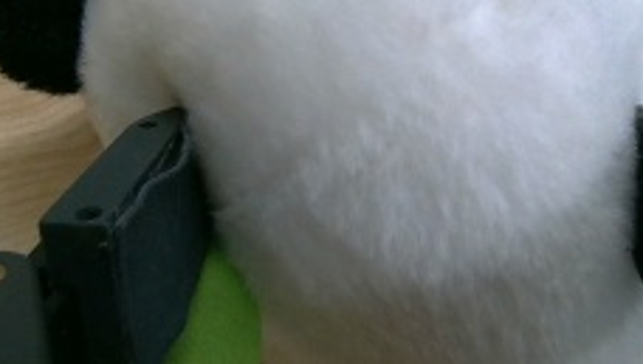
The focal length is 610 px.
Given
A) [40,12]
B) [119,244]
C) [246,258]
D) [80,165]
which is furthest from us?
[80,165]

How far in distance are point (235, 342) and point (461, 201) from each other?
38mm

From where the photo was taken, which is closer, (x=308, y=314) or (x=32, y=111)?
(x=308, y=314)

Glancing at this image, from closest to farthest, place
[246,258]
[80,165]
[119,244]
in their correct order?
[119,244]
[246,258]
[80,165]

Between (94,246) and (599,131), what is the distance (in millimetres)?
60

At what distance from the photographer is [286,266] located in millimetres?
82

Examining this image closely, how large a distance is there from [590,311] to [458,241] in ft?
0.077

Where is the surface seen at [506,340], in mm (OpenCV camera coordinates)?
(23, 20, 78)

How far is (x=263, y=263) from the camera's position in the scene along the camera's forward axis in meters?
0.085

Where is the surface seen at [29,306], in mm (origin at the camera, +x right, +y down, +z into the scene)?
(-28, 12, 61)

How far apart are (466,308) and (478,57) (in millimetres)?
30

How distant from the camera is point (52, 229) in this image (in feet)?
0.212

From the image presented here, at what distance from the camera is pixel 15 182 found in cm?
14.5

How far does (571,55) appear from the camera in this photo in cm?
7.5

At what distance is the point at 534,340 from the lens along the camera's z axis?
0.078 metres

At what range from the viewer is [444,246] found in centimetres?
7.2

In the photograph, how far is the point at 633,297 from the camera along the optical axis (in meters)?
0.083

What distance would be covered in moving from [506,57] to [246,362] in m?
0.054

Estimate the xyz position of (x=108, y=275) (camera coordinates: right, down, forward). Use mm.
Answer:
(-22, 9, 64)

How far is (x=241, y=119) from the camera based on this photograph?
0.260 ft

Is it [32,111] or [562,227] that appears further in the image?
[32,111]

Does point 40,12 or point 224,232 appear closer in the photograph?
point 224,232
